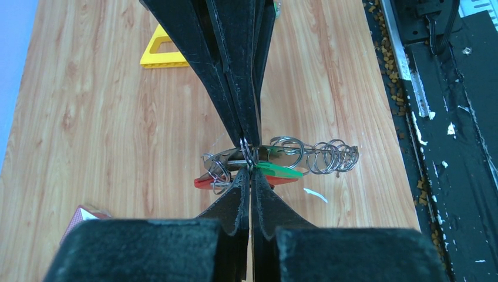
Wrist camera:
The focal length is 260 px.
Which horizontal direction in the camera image points from the small yellow block at pixel (x=154, y=60) toward the green tag at pixel (x=272, y=170): right or left?
Right.
Turning the photo upside down by spinning it 180 degrees, on which side would the small yellow block at pixel (x=154, y=60) appear, left or right?
Right.
If someone wrongly assumed the green tag at pixel (x=272, y=170) and the small yellow block at pixel (x=154, y=60) were equally far from the camera, would they underestimate or overestimate how big the small yellow block at pixel (x=154, y=60) is compared with the green tag at pixel (x=272, y=170)?
Underestimate.
